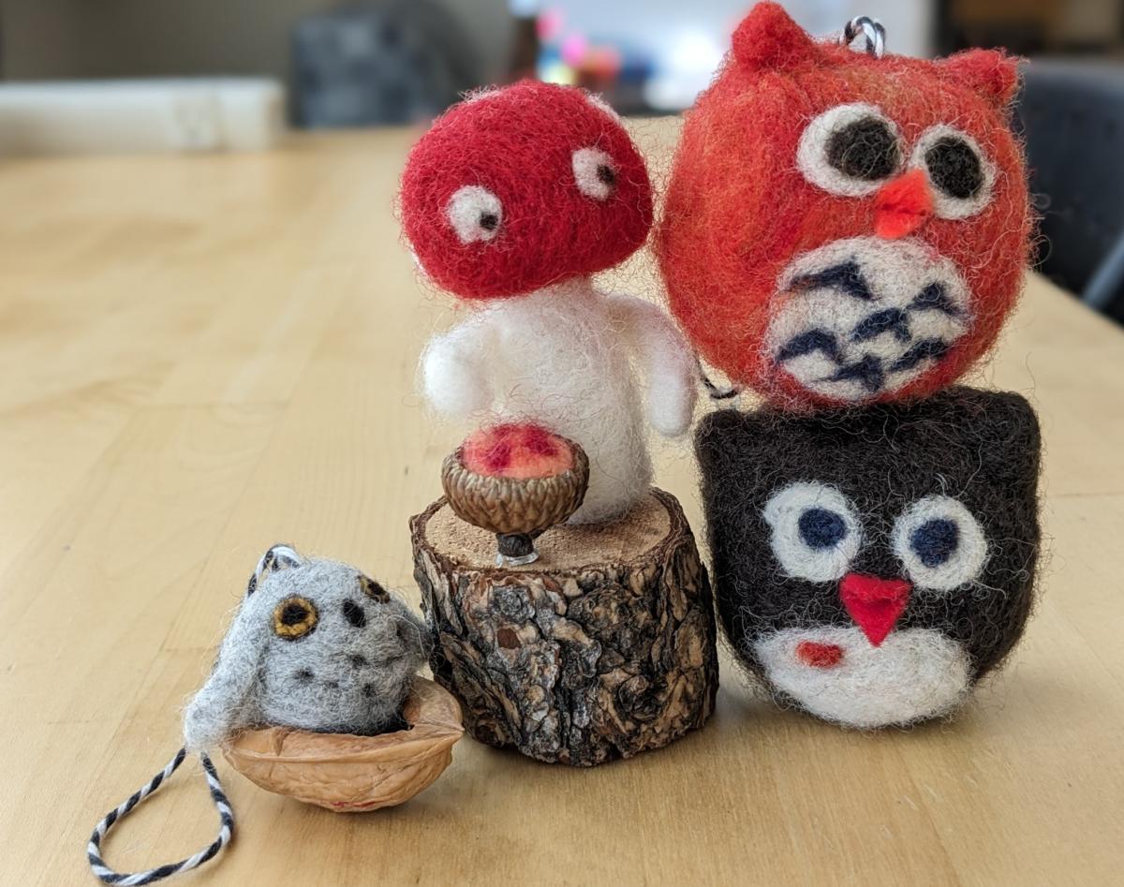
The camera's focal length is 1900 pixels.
The distance between the lens and the wooden log slice is 13.4in.
The distance from the camera to the pink felt inside acorn cap seen at (516, 452) is 13.0in.
From the look of it, the red mushroom cap seen at (523, 191) is 12.8in from the camera.
The camera sees the acorn cap seen at (515, 495) at a depth of 12.9in.
The walnut shell half sits 12.9in from the camera.
The range from the camera to the surface at (999, 68) is 13.4in.
A string stretched from the pink felt inside acorn cap seen at (516, 452) to the surface at (447, 379) would measure 0.9in.
The photo places the surface at (447, 379) at a depth of 13.5in.
